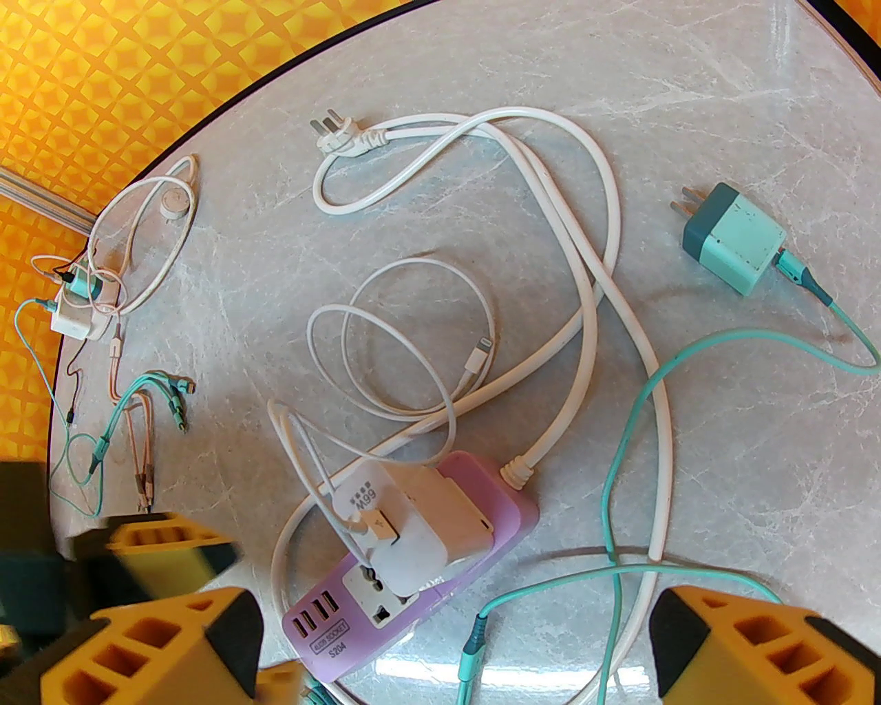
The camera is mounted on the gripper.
Towing the three-pin plug near (334, 134) and the teal charger near (733, 237) away from the lens together, is the three-pin plug near (334, 134) the trailing one?
No.
Which side of the frame should the arm head for if it wants to avoid the teal charger near (733, 237): right or left?
Left.
Which piece, left or right, would the strip near (506, 530) land in if the picture were sliced top to bottom at a point between the strip near (506, 530) and the three-pin plug near (334, 134)?
Right.
Moving a pointer rightward across the image, is the teal charger near (733, 237) reached after the strip near (506, 530)?
Yes.
Does reaching the three-pin plug near (334, 134) with the camera take a longer move than reaching the strip near (506, 530)?
Yes.
